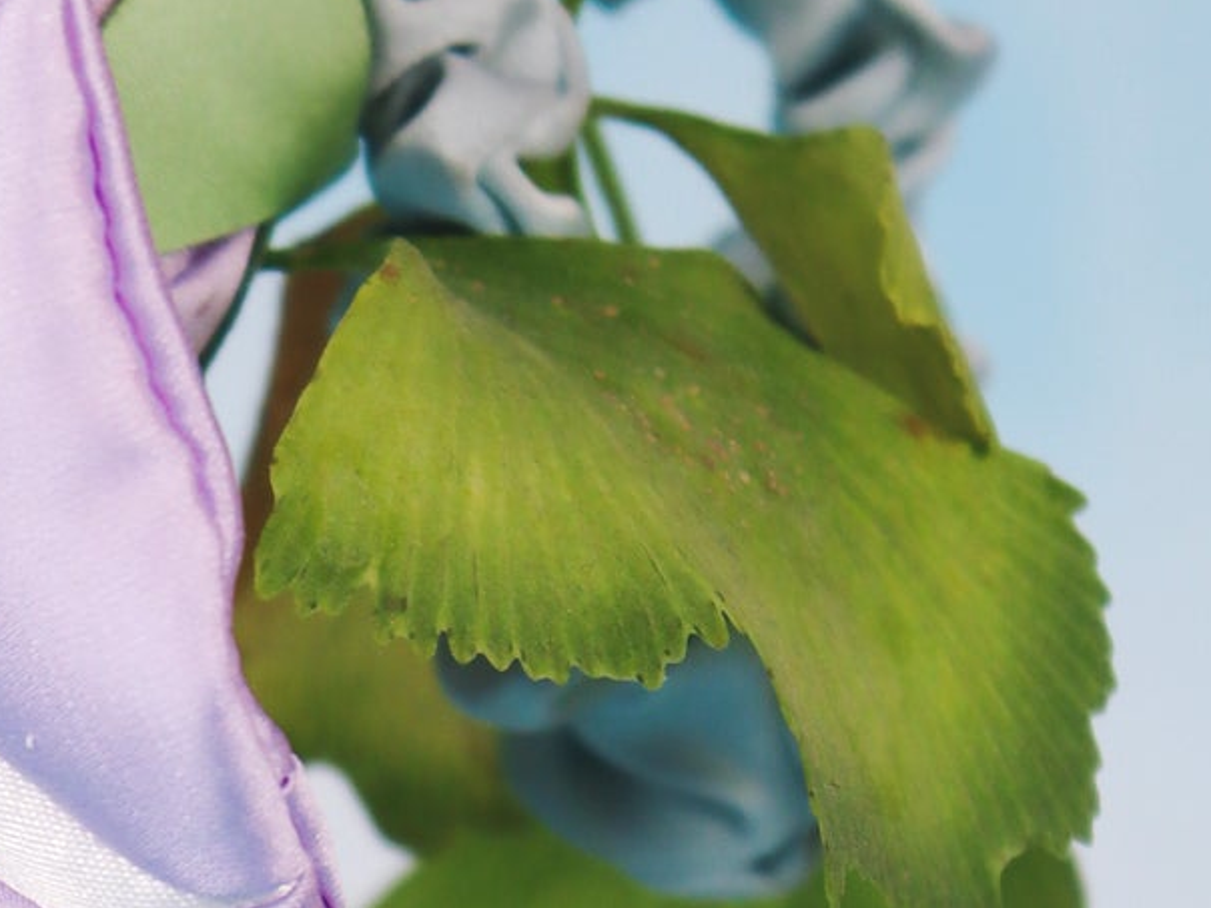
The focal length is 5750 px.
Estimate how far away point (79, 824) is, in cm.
28.9
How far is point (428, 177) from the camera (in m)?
0.337
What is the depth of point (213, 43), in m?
0.320
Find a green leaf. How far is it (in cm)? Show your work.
Location: (710, 528)
Edge pixels: (337, 327), (1093, 780)
Size in the image = sqrt((1093 - 337)^2 + (780 - 327)^2) = 881 px
Physical size ≈ 4.8 cm
Distance from the camera = focal length * physical size / size in the image = 5750 * 4.8 / 881 = 31.3 cm
